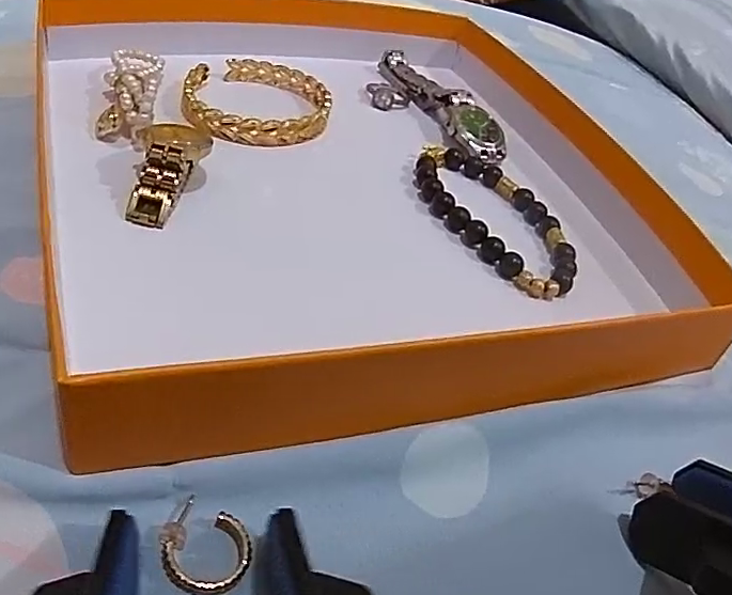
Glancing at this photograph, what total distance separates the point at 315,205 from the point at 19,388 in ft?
0.366

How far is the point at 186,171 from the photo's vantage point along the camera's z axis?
194 mm

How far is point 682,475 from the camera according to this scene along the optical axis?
156mm

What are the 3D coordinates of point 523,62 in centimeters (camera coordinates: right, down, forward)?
(7.7, -10.7, 28.6)

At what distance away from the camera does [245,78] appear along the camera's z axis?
0.261 meters

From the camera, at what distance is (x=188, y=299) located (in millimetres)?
165

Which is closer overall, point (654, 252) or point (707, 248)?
point (707, 248)

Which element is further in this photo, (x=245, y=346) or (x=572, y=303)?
(x=572, y=303)

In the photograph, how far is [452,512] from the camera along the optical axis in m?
0.143

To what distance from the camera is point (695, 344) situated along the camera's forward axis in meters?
0.186

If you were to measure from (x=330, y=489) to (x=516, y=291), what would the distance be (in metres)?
0.099

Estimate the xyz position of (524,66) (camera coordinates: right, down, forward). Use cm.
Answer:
(7.7, -10.5, 28.6)

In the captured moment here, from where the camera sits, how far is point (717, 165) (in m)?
0.371

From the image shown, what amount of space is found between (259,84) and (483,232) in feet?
0.379

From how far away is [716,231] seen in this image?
296 mm

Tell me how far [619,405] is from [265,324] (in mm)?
104

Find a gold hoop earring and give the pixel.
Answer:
(208, 566)

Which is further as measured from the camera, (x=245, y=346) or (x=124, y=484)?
(x=245, y=346)
